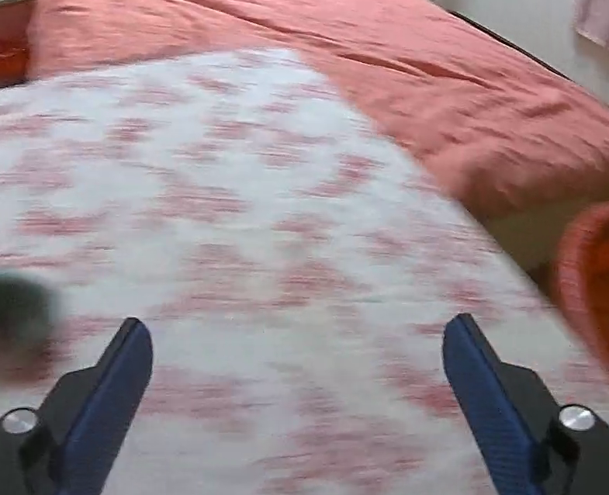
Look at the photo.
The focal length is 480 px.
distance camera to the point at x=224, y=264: 9.6 inches
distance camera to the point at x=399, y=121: 34.1 inches
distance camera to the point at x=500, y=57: 49.2 inches
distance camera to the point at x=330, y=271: 9.7 inches
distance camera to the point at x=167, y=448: 6.6 inches
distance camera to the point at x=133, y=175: 11.4 inches
